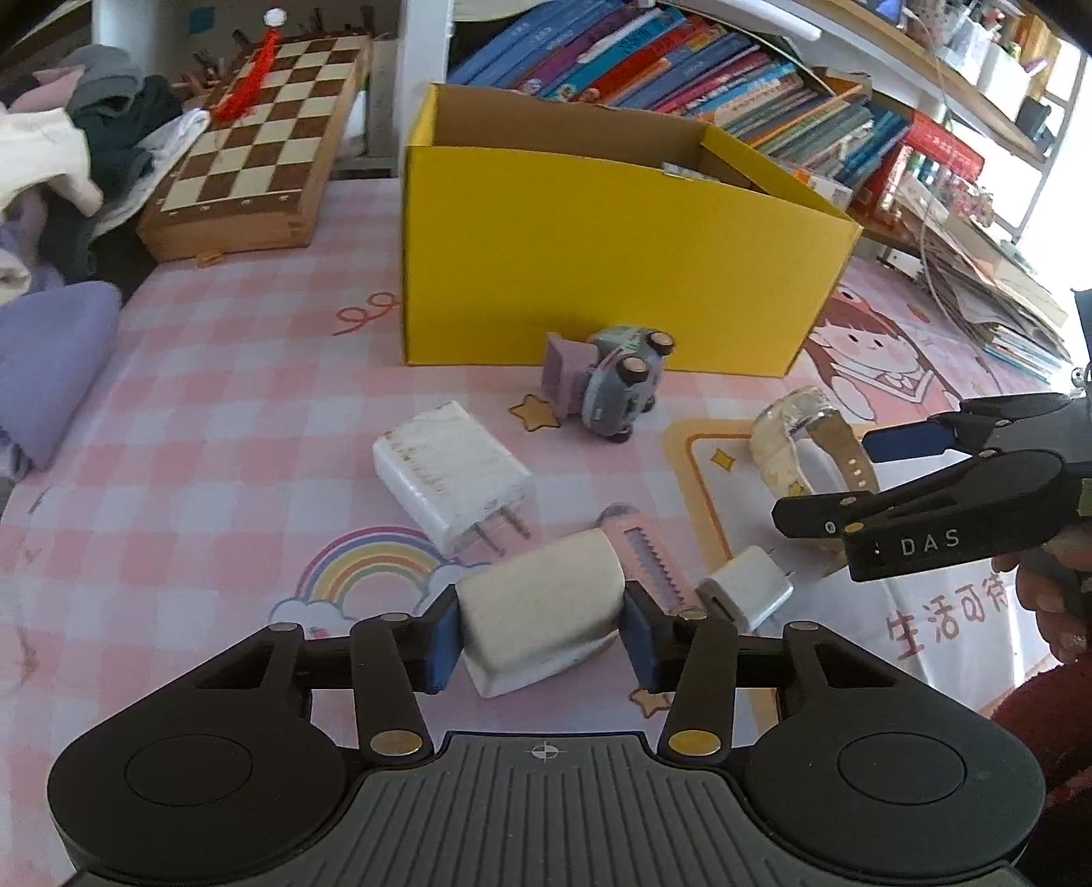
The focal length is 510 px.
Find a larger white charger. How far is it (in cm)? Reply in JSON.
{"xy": [453, 473], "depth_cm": 18.4}
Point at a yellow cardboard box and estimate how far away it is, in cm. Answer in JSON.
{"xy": [601, 272], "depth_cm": 22.9}
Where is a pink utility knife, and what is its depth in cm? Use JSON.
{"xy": [645, 546], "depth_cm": 19.1}
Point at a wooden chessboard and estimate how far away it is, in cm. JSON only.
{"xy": [252, 142], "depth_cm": 29.2}
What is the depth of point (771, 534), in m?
0.22
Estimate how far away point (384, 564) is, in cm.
18.4
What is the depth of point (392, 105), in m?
0.43
